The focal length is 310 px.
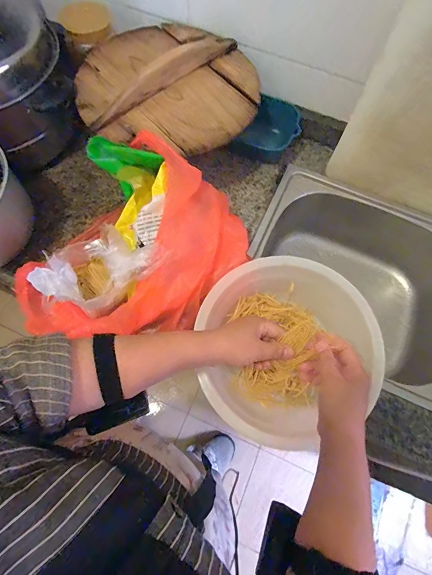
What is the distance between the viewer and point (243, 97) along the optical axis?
57.5 cm

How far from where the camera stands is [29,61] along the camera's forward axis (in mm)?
527

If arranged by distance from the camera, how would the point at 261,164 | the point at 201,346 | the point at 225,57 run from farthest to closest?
the point at 261,164 → the point at 225,57 → the point at 201,346

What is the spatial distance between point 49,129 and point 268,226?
482mm

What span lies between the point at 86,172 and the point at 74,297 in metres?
0.365

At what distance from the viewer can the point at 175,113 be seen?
0.542 metres

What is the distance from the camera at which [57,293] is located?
1.397 feet

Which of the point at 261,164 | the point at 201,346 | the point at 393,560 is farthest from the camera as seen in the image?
the point at 393,560

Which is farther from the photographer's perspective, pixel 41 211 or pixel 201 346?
pixel 41 211

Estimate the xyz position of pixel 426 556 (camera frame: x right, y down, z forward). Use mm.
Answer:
(748, 958, 1102)

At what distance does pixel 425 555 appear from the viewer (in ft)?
3.625

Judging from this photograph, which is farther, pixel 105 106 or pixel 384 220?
pixel 384 220

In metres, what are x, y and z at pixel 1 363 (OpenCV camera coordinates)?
(-0.182, 0.065, 0.262)

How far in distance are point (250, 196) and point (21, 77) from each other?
0.460m

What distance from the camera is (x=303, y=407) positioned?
1.644 ft

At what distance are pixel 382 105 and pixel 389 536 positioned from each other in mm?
1396

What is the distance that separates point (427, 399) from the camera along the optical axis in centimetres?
55.0

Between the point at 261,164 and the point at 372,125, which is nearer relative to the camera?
the point at 372,125

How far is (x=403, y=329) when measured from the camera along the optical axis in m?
0.723

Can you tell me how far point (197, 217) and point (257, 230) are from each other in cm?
20.7

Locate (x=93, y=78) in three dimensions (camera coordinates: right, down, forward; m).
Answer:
(-0.226, -0.386, 0.574)

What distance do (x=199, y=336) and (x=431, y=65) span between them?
558mm

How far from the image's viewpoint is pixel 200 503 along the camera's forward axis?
377 millimetres
